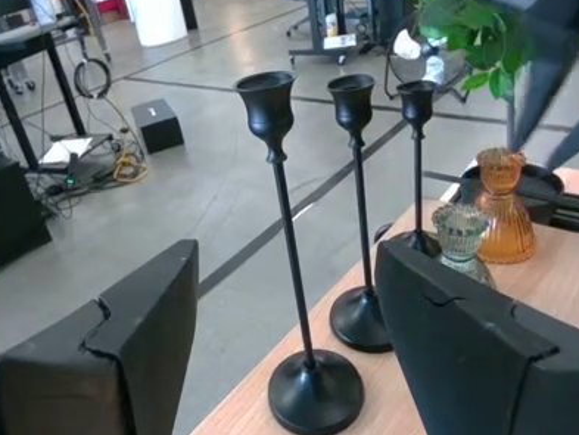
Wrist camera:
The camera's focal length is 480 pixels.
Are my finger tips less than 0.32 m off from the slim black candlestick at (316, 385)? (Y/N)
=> Y
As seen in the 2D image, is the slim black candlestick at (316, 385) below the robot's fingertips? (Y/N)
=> Y
